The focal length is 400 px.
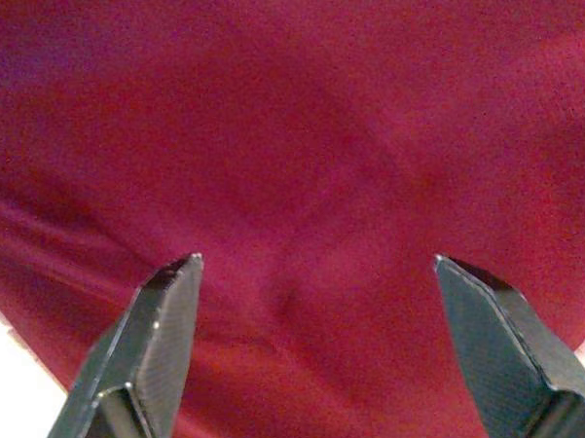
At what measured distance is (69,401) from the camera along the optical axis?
64 millimetres

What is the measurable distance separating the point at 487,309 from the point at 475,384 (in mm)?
17

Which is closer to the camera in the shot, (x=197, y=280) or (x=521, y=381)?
(x=521, y=381)

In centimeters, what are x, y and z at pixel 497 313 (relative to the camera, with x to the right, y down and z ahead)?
(4.2, 1.9, 8.1)

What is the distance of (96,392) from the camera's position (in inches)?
2.51

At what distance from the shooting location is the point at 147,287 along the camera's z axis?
0.087 meters

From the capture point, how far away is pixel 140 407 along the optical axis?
0.067 m

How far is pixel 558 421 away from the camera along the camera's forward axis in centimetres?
6.8

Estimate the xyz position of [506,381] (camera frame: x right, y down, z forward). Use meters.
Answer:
(0.041, 0.031, 0.076)

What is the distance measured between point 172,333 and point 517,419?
6.8cm

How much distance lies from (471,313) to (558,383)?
0.089 ft

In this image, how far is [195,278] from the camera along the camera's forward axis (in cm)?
10.4

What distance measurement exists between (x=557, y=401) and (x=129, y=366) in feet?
0.234

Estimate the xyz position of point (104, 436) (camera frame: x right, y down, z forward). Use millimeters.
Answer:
(-30, 35, 64)

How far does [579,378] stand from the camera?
0.065 m

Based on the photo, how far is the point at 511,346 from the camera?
75 mm

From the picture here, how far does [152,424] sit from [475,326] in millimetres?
70

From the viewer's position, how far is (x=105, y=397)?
63mm

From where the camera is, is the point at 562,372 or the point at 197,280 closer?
the point at 562,372

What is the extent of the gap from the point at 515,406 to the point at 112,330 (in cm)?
7.7
